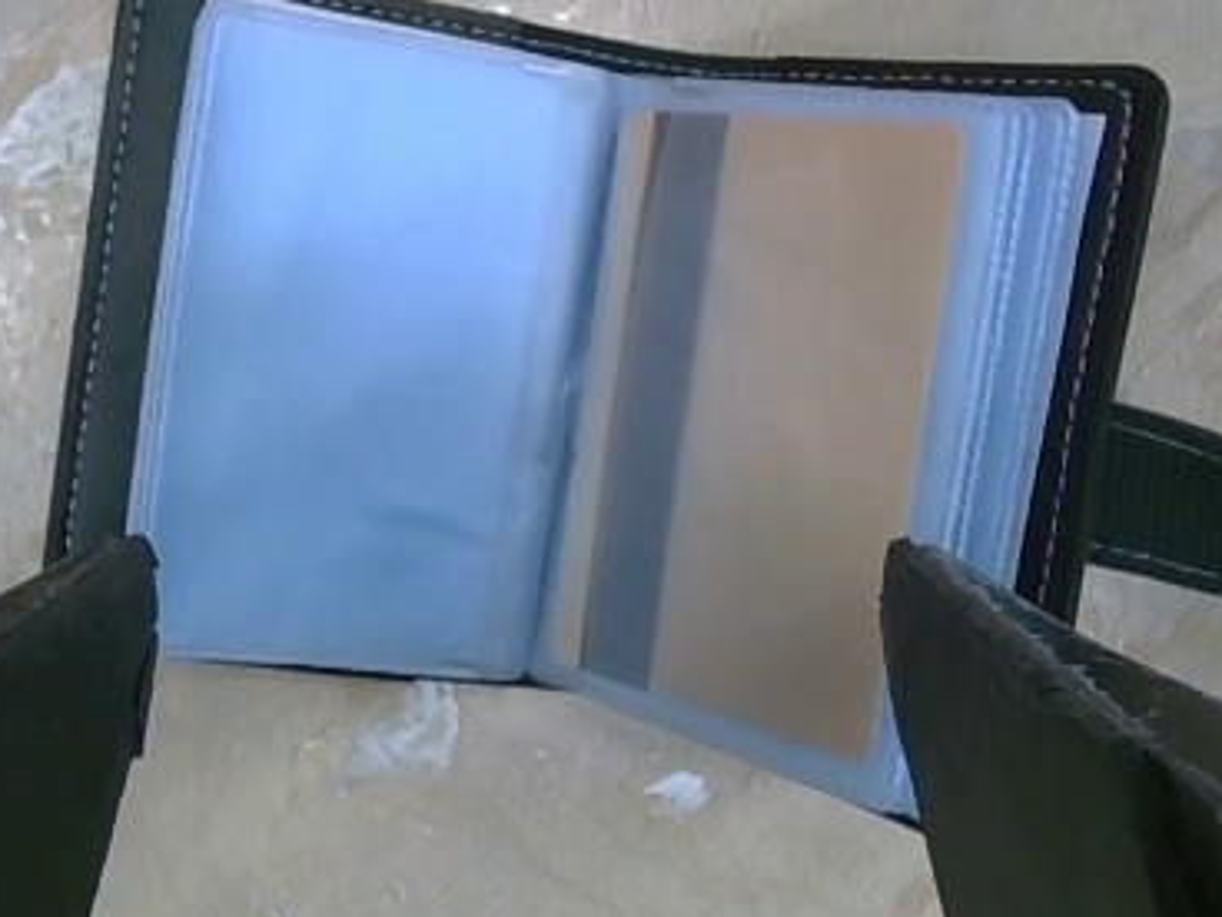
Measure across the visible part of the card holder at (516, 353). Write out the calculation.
Actual size ≈ 13.8 cm
Edge pixels: (82, 315), (1089, 450)
Size in pixels = √((1089 - 82)² + (450 - 315)²) = 1016 px
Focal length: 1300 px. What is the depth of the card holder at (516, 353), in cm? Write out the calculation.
Depth = focal length × actual size / size in pixels = 1300 × 13.8 / 1016 = 17.7 cm
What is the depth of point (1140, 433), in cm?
15.7
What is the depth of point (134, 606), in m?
0.141
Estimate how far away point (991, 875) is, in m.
0.111
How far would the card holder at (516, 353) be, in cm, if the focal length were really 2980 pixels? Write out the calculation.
Depth = focal length × actual size / size in pixels = 2980 × 13.8 / 1016 = 40.5 cm
